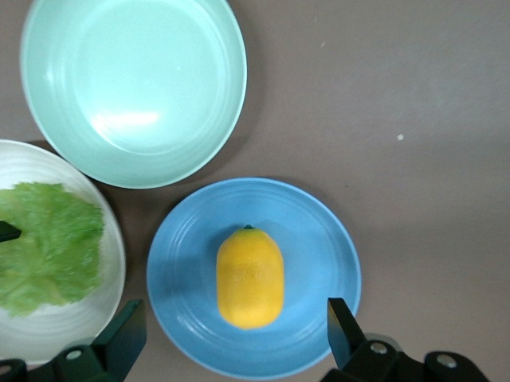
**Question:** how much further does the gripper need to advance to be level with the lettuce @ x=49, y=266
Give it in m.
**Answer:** 0.111

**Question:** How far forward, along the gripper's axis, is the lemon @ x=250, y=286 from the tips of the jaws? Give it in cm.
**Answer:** 7.3

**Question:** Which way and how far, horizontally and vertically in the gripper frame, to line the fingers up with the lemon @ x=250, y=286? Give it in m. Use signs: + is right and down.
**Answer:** (0.007, 0.022)

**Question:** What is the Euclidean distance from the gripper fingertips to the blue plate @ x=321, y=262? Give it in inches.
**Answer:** 5.5

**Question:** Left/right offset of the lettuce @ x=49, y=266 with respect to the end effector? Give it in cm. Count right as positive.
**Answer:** -17.6

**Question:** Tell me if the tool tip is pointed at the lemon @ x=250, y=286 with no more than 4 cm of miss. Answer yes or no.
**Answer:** Yes

